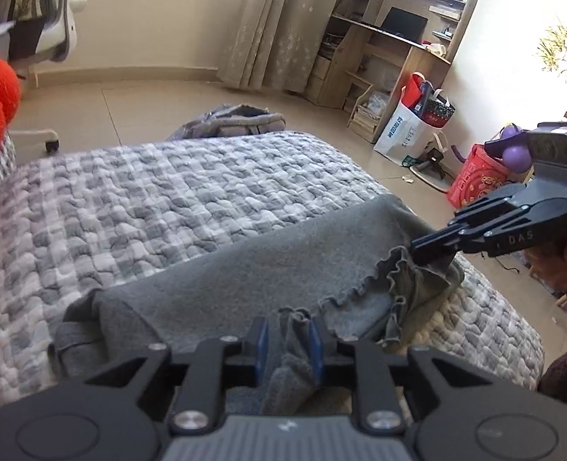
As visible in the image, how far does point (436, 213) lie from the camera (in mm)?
1525

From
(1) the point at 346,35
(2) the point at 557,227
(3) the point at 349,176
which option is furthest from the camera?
(1) the point at 346,35

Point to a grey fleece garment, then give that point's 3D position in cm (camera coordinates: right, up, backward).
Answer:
(269,270), at (-1.1, -3.2, -25.7)

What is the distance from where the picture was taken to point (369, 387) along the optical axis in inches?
2.81

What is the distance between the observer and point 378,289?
0.842 feet

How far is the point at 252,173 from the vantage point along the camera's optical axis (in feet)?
1.34

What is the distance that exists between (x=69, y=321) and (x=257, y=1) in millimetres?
2116

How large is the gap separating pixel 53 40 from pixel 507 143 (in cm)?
192.4

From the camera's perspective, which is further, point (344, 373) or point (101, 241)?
point (101, 241)

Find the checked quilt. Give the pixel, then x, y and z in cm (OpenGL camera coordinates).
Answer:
(137,200), at (-14.6, 3.1, -30.4)

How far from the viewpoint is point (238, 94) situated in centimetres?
204.3

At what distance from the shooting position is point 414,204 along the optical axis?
1511mm

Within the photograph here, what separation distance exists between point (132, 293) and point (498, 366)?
13.38 inches

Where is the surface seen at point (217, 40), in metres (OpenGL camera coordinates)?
(-0.460, 1.325, -1.979)

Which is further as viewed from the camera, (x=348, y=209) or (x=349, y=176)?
(x=349, y=176)

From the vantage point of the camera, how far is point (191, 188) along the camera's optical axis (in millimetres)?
347

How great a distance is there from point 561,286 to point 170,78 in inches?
90.29

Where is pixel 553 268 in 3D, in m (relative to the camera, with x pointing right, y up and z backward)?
(0.248, -0.031, -0.226)

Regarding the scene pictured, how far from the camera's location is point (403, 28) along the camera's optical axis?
1987mm
